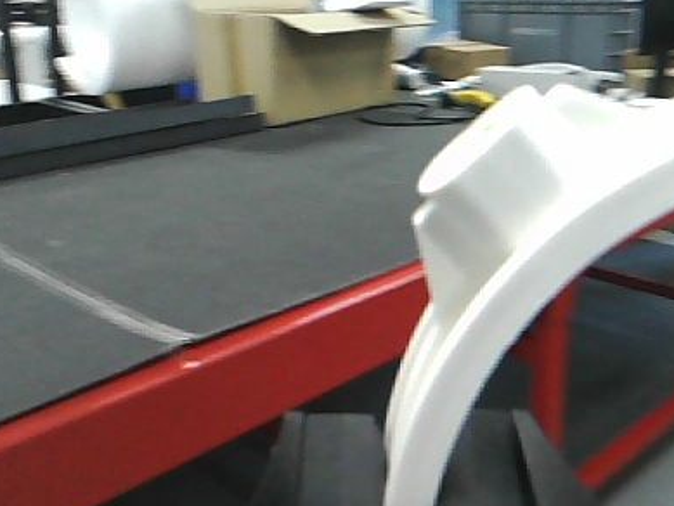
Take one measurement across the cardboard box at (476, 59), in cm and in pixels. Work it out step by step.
Real size ≈ 22.4 cm
Edge pixels: (425, 59), (508, 59)
Apparent size = 508 - 425 = 83 px
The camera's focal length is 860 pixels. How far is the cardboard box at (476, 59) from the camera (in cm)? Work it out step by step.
Distance from the camera = focal length × real size / apparent size = 860 × 22.4 / 83 = 232.1 cm
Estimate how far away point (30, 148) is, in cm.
153.2
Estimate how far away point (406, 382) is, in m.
0.116
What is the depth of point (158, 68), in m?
2.043
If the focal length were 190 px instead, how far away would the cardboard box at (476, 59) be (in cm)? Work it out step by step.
Distance from the camera = focal length × real size / apparent size = 190 × 22.4 / 83 = 51.3 cm
